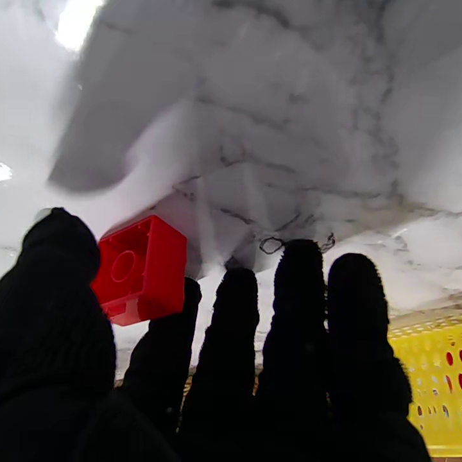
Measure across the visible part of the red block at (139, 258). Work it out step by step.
Real size ≈ 3.7 cm
Opposite edges: (135, 322), (142, 220)
Size in pixels = √((142 − 135)² + (322 − 220)²) = 102 px
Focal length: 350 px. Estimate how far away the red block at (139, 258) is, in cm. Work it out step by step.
Distance from the camera = focal length × real size ÷ size in pixels = 350 × 3.7 ÷ 102 = 12.7 cm
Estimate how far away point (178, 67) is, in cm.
8.0
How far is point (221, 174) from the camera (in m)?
0.11
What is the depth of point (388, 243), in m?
0.14
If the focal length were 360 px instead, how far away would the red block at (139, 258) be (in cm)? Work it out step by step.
Distance from the camera = focal length × real size ÷ size in pixels = 360 × 3.7 ÷ 102 = 13.1 cm
